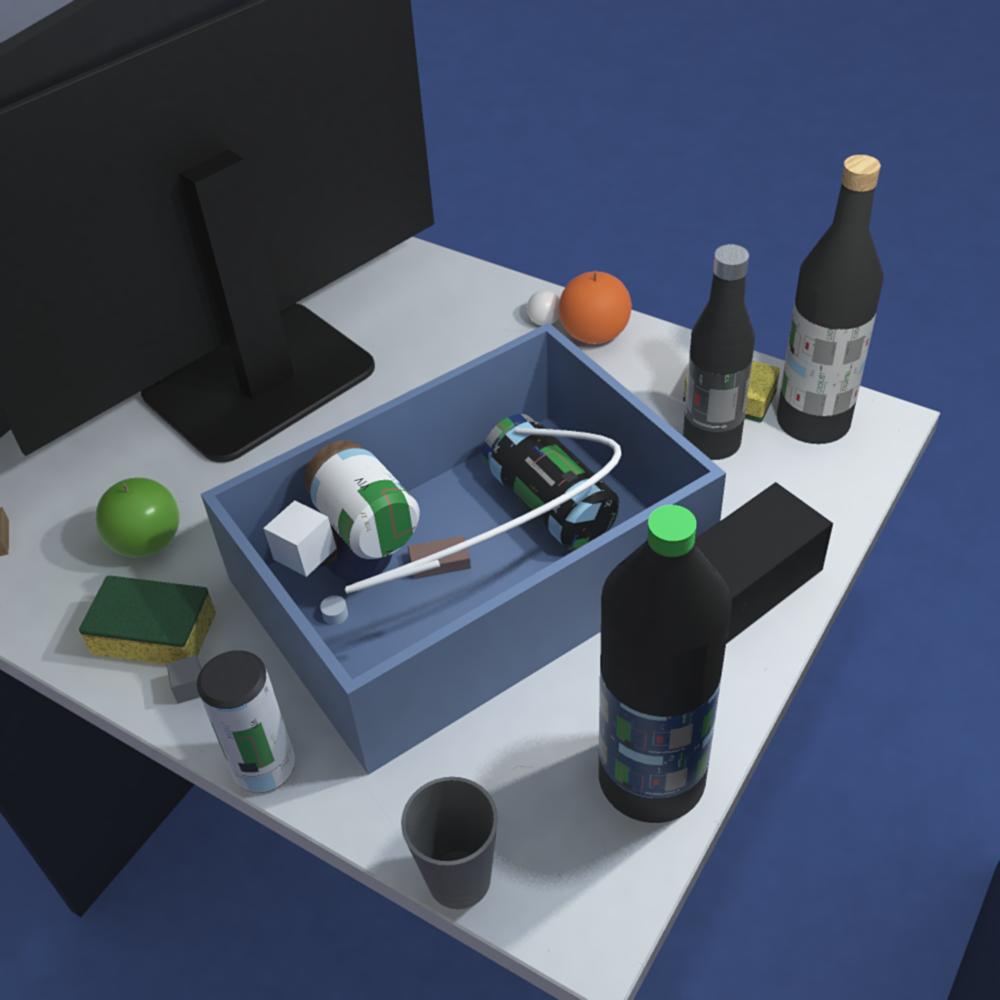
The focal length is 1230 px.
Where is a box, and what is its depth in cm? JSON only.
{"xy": [766, 552], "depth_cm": 106.9}
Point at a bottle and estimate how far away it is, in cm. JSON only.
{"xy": [660, 671], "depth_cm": 82.0}
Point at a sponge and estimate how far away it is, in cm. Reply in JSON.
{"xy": [147, 620], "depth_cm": 109.0}
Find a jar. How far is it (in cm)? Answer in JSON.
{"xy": [361, 499], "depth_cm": 103.9}
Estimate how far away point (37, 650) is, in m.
1.121
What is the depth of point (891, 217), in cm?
283.1
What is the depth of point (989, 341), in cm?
252.5
